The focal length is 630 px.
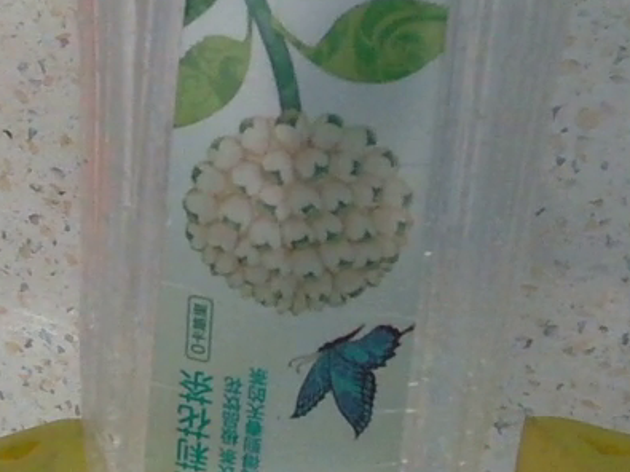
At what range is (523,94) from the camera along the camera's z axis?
0.12m

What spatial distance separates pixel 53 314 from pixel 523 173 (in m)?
0.10

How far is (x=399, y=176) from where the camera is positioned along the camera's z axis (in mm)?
65

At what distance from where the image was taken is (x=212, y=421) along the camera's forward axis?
0.08m

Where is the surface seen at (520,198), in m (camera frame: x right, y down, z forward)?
(0.039, -0.007, 0.121)

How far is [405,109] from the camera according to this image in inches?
2.47

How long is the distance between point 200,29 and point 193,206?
0.02 metres

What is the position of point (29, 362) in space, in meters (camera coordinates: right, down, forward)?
(-0.067, 0.030, 0.144)

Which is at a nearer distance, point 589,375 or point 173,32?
point 173,32

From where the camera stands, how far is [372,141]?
6.4 cm

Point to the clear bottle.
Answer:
(297, 230)

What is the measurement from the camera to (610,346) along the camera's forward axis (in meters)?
0.13

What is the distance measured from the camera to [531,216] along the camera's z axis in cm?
12.1

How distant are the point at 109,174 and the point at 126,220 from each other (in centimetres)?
1.0

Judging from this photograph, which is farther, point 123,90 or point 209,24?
point 123,90

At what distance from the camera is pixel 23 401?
5.78 inches
